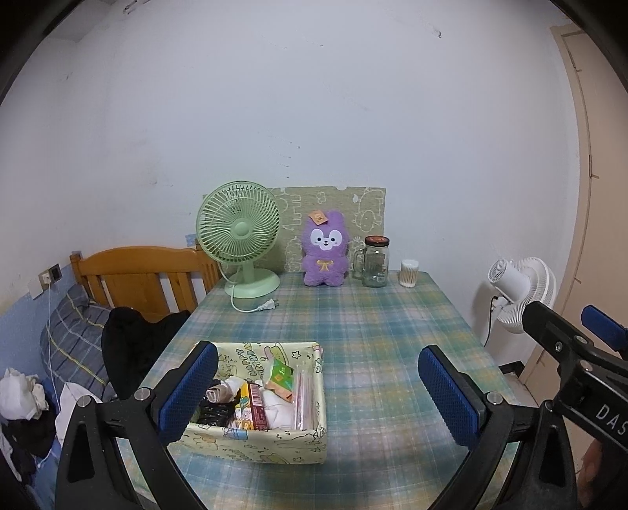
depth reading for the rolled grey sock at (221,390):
28.5 centimetres
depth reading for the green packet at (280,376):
30.7 centimetres
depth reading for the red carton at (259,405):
25.6 centimetres
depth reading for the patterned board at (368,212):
73.2 centimetres
